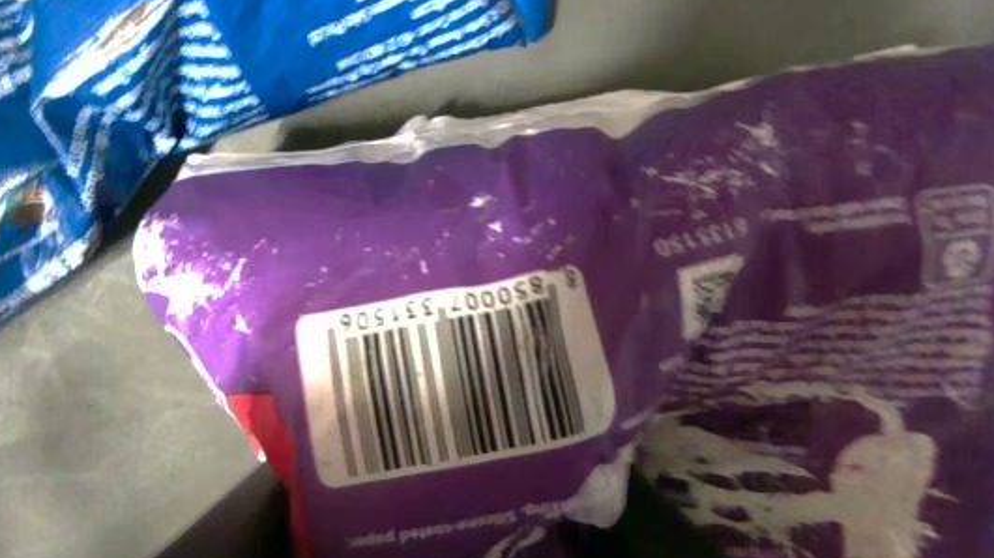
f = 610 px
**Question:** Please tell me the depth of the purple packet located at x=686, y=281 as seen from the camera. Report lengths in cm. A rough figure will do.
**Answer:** Somewhere near 7 centimeters.

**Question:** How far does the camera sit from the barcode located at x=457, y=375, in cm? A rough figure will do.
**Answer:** About 6 centimeters.

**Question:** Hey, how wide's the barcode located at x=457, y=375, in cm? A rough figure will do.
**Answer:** Looks like 2 centimeters.

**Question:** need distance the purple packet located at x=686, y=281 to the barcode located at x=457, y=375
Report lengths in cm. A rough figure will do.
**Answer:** About 3 centimeters.

